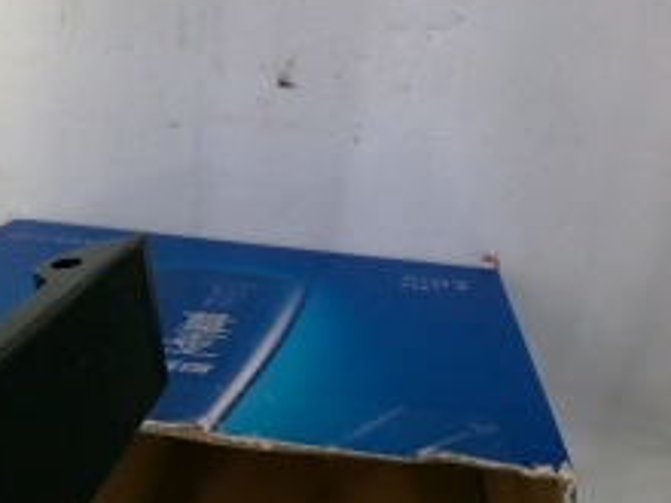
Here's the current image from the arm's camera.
> For this image, determine the depth of the surface at (501, 166). (in inches) Format: JSON
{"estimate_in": 12.4}
> How much is the distance from the surface at (626, 108) to the surface at (501, 166)? (in inches) Format: JSON
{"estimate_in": 2.6}
> Measure the straight-line distance from the surface at (150, 38) to the surface at (462, 242). (in inches) Format: JSON
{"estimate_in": 6.9}
> How far from the camera would you say the surface at (150, 38) is? (in inches) Format: JSON
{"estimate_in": 12.3}
> From where this photo was taken, how far away is the surface at (190, 214)? (in inches) Format: JSON
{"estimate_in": 13.3}
> Estimate the distance that separates the surface at (28, 413) and the surface at (190, 214). (in inches) Format: JSON
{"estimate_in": 10.6}
